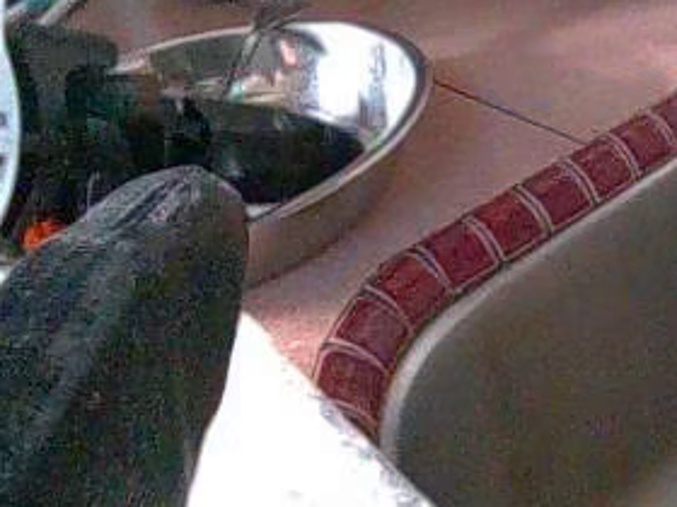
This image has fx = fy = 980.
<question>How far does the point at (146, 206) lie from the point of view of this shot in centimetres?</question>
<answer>9.0 cm.</answer>
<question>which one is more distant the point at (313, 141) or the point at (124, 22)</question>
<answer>The point at (124, 22).</answer>
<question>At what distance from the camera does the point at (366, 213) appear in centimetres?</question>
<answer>29.9 cm.</answer>
